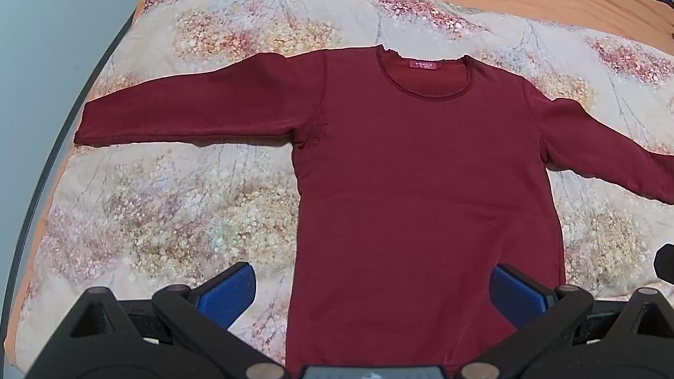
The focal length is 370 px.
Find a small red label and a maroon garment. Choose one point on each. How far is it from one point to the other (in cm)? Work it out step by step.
Small red label: at (414, 63), depth ~ 62.6 cm
Maroon garment: at (419, 161), depth ~ 54.5 cm
Gap across the image ~ 17.9 cm
Depth gap = 62.6 - 54.5 = 8.1 cm
Distance = sqrt(gap across the image**2 + depth gap**2) = sqrt(17.9**2 + 8.1**2) = 19.6 cm
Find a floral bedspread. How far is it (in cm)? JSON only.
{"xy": [137, 219], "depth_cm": 43.9}
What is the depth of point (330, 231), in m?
0.48
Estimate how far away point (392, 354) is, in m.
0.41
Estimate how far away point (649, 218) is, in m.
0.55
